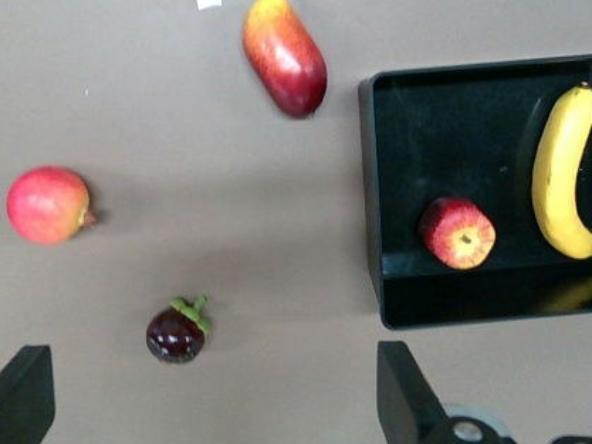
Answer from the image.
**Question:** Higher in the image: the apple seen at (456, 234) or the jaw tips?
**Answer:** The apple seen at (456, 234).

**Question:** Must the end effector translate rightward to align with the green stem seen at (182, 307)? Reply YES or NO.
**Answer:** NO.

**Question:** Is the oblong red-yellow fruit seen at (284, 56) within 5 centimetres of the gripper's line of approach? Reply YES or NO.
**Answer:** NO.

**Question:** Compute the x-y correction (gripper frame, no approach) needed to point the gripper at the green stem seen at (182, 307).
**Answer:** Left by 6.6 centimetres and down by 14.4 centimetres.

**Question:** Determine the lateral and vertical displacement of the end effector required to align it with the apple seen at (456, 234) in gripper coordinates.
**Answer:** Right by 20.9 centimetres and down by 5.5 centimetres.

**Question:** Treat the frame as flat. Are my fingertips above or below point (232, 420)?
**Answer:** Above.

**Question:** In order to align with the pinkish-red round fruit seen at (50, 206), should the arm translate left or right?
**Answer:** Left.

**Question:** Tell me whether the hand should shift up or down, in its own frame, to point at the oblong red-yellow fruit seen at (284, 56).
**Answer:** Up.

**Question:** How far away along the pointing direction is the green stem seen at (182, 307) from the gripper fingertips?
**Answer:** 41.1 centimetres.

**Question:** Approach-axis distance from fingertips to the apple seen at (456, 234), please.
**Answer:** 37.0 centimetres.

